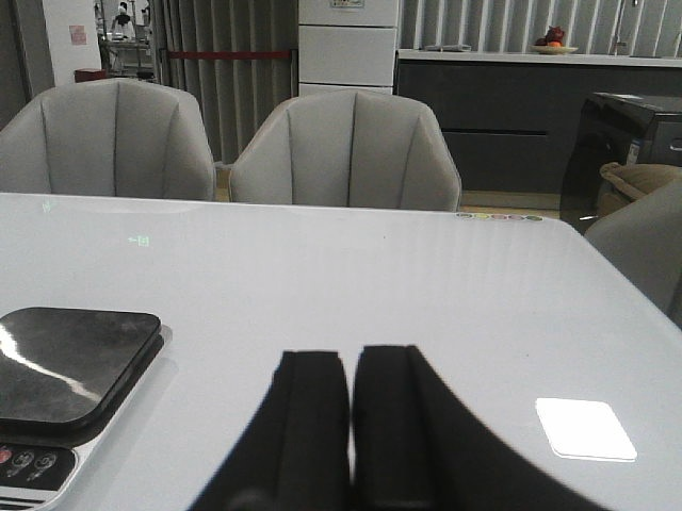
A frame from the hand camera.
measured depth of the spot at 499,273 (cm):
66
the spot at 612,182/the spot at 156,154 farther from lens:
spot at 612,182
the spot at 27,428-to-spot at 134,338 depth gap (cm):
9
